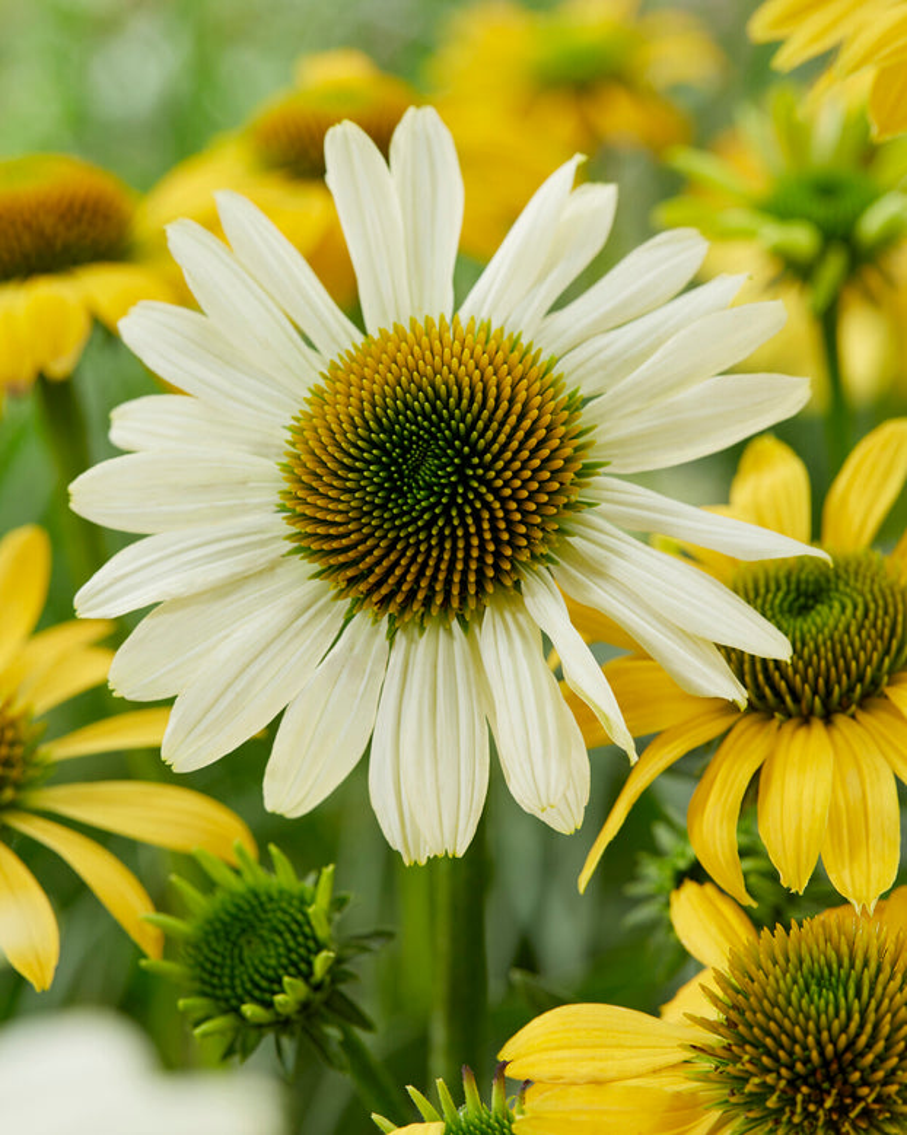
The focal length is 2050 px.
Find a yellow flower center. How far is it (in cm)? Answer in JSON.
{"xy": [433, 469], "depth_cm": 26.4}
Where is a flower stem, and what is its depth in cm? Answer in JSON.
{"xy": [458, 963], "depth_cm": 28.1}
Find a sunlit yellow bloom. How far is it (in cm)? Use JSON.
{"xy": [292, 159], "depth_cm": 40.5}
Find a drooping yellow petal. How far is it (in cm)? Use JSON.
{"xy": [149, 813], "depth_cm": 29.6}
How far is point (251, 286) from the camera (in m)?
0.274
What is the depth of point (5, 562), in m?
0.321
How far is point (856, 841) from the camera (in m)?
0.250
